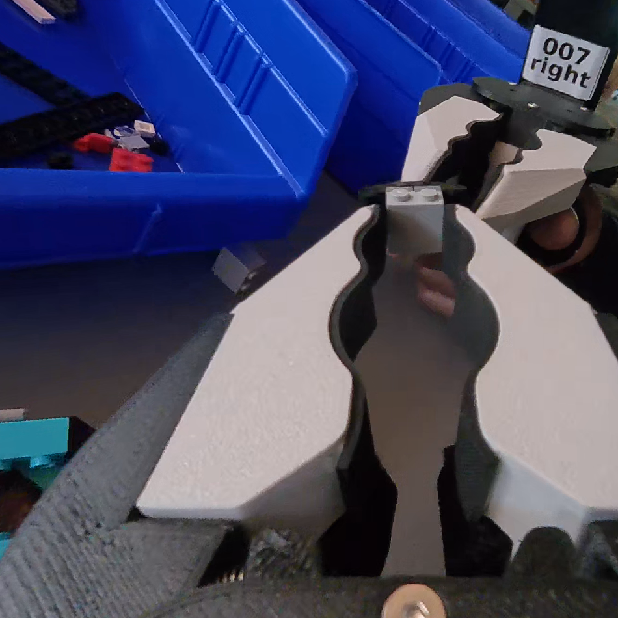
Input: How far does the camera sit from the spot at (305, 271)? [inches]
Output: 4.3 inches.
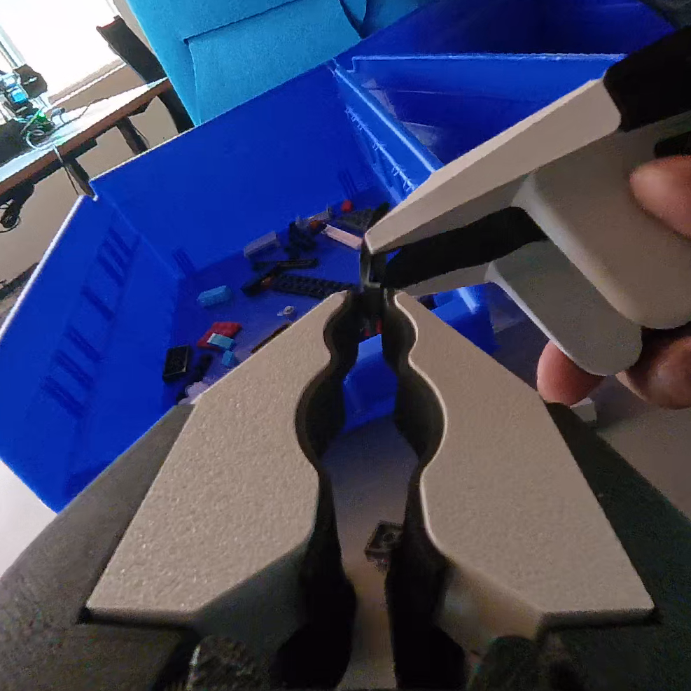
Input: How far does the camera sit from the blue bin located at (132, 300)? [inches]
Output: 15.8 inches.
